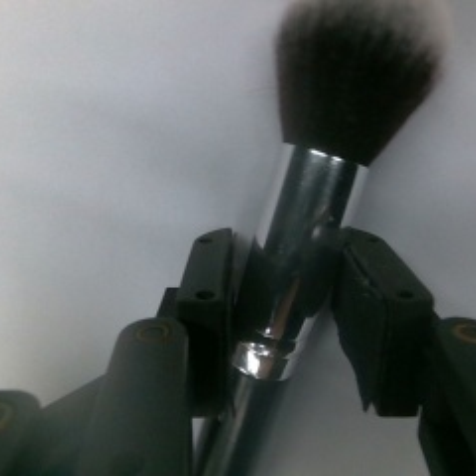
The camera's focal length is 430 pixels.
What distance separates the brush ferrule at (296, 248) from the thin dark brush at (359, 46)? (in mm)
roughly 35 millimetres

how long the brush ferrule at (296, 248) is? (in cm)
It measures roughly 4.4 centimetres.

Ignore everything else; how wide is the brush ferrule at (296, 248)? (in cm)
I'd say 1.6 centimetres.

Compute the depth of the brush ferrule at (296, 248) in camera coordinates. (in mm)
It's 78 millimetres away.

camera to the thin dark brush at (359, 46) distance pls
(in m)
It's roughly 0.067 metres from the lens.

